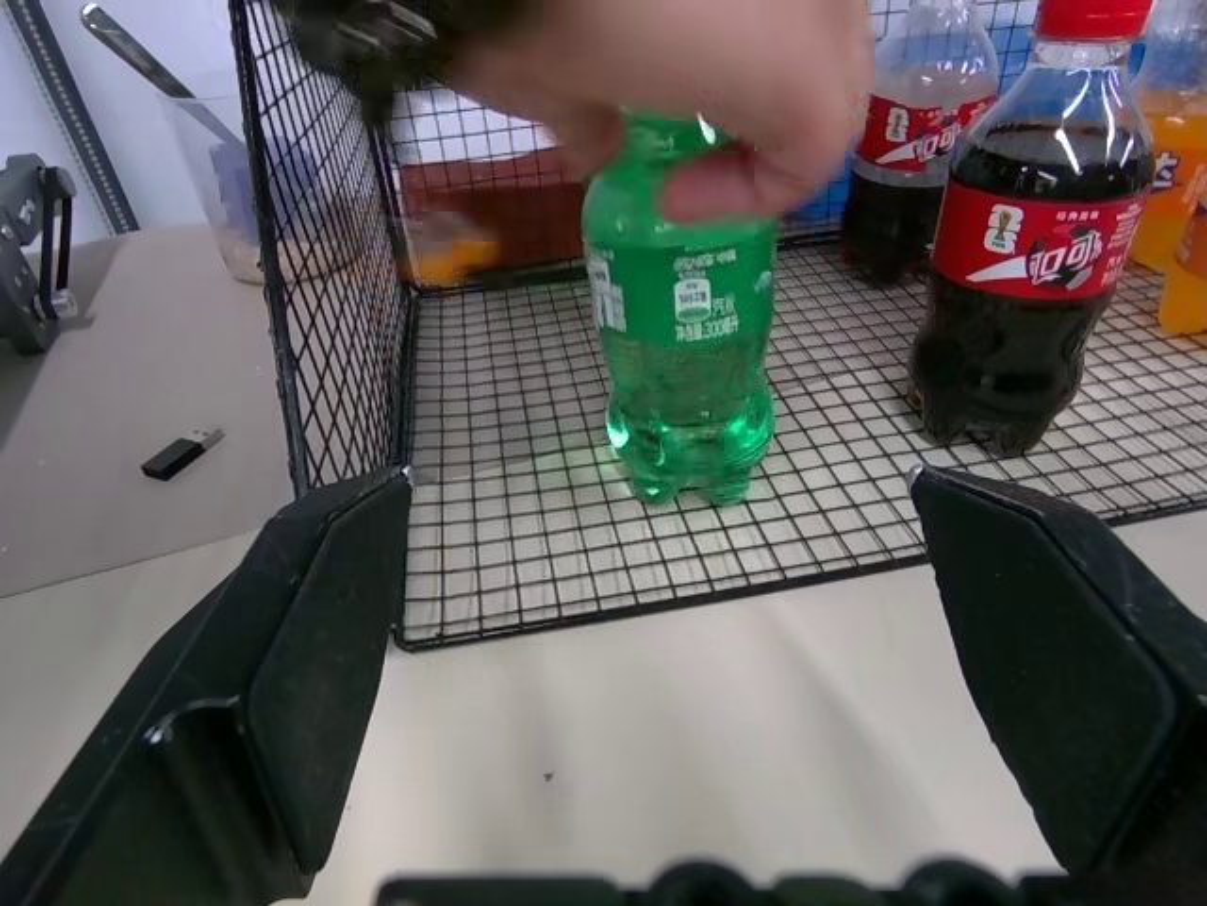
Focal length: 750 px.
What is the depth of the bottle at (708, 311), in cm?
23.9
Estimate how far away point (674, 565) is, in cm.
25.5
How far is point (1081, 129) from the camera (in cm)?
22.4
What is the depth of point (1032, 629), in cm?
7.5
